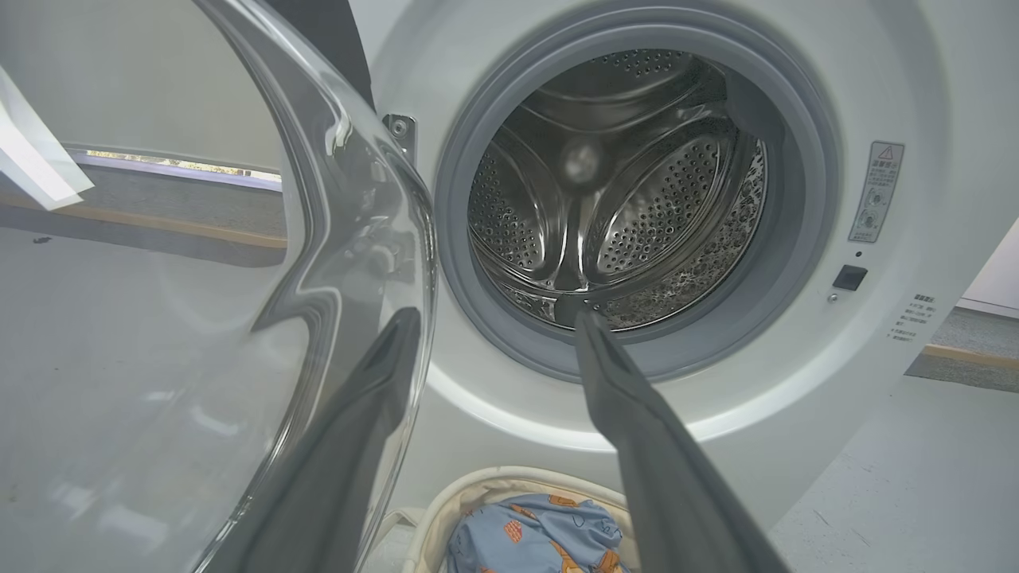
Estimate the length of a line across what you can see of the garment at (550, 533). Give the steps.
Actual span ≈ 16.9 cm
Edge pixels: (452, 533), (621, 533)
Span in the image = 621 - 452 = 169 px
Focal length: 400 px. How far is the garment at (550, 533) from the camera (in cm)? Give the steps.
Depth = focal length · actual span / span in the image = 400 · 16.9 / 169 = 40.0 cm
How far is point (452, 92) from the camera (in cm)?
29.7
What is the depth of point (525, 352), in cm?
41.4
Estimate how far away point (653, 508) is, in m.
0.064
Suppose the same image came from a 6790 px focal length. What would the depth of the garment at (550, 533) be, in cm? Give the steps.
Depth = focal length · actual span / span in the image = 6790 · 16.9 / 169 = 679.0 cm
